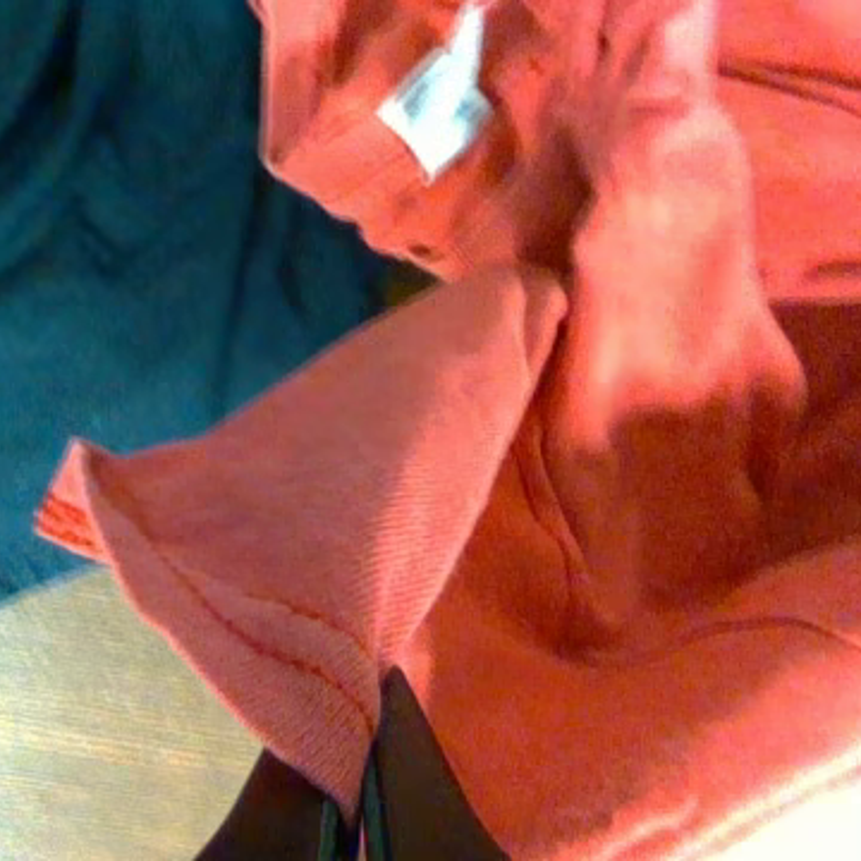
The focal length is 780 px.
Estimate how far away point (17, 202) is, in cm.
23.5
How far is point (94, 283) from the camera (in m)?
0.24
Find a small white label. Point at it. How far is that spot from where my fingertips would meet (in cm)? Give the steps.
Where the fingertips would meet: at (353, 706), depth ≈ 9.5 cm
Small white label: at (436, 111), depth ≈ 22.1 cm
Ahead = object depth − fingertip depth = 22.1 − 9.5 = 12.6 cm
Right of the fingertips ≈ 2.2 cm
Down from the fingertips ≈ -12.5 cm
Straight-line distance = √(ahead² + right² + down²) = √(12.6² + 2.2² + (-12.5)²) = 17.9 cm
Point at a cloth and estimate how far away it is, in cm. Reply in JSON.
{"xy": [685, 491], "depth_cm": 22.4}
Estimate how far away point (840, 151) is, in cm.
23.8
